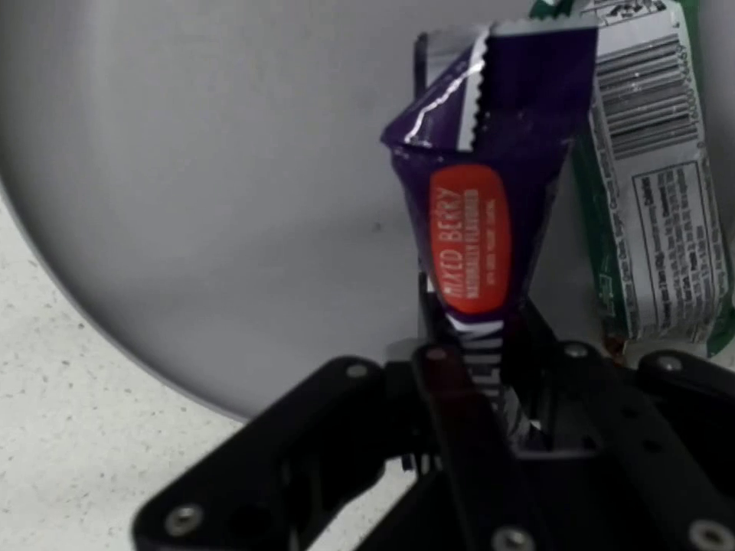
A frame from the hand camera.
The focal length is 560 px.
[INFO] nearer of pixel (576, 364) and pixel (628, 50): Pixel (576, 364).
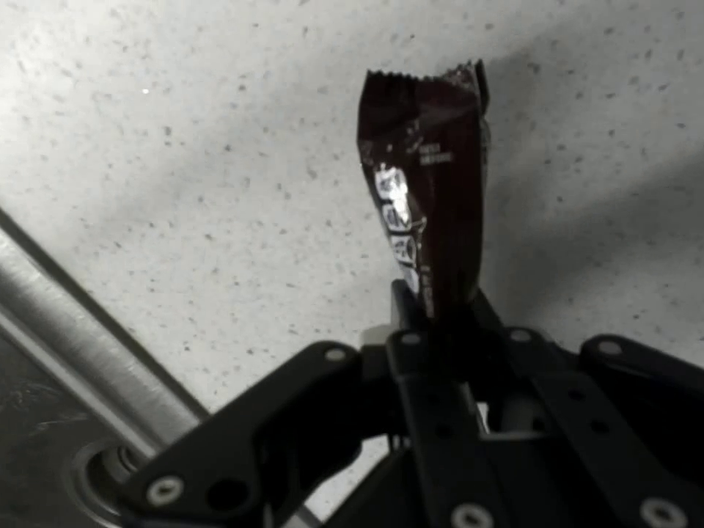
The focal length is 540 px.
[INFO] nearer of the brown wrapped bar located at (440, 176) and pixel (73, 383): The brown wrapped bar located at (440, 176).
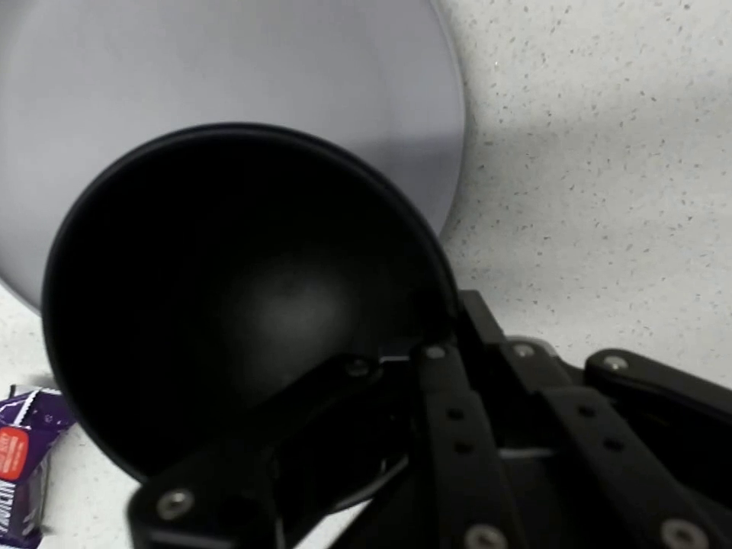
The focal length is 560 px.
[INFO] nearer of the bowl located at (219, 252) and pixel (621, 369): Pixel (621, 369).
